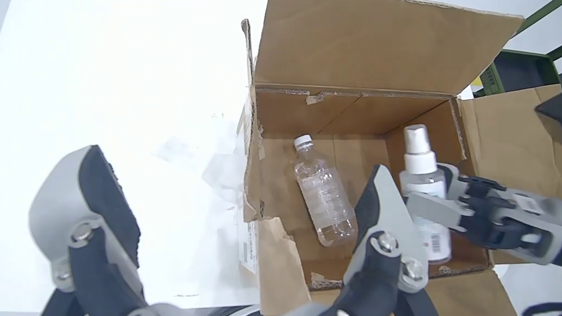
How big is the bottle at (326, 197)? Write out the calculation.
Physical span ≈ 18.0 cm
Edge pixels: (303, 135), (343, 242)
Span in the image = sqrt((343 - 303)^2 + (242 - 135)^2) = 114 px
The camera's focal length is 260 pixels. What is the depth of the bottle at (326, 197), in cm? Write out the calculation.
Distance = focal length * physical span / span in the image = 260 * 18.0 / 114 = 41.1 cm
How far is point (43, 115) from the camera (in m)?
0.435
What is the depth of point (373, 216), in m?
0.100
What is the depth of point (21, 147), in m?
0.417
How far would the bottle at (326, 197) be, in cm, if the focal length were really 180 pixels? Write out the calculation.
Distance = focal length * physical span / span in the image = 180 * 18.0 / 114 = 28.4 cm
